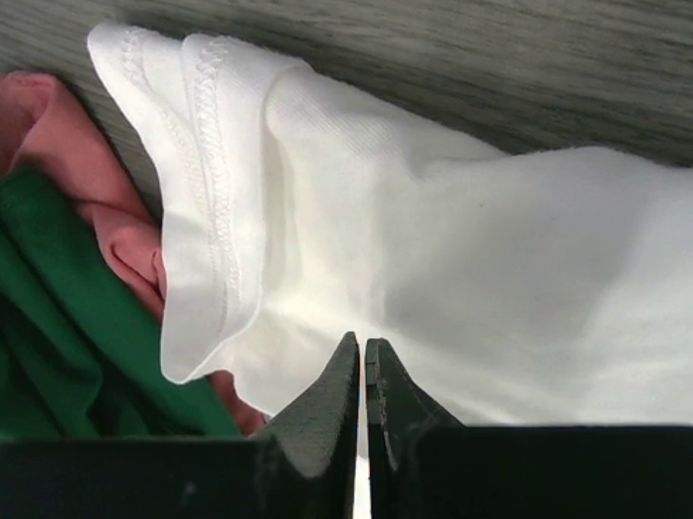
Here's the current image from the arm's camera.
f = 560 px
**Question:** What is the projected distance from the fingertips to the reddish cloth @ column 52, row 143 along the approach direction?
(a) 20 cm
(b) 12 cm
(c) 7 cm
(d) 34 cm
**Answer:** c

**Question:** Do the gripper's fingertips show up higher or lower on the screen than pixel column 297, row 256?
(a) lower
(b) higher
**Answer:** a

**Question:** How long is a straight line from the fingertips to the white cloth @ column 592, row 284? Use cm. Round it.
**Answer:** 6 cm

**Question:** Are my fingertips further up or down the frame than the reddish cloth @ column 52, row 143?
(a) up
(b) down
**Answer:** b

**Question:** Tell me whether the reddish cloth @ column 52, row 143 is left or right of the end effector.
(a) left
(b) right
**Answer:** a

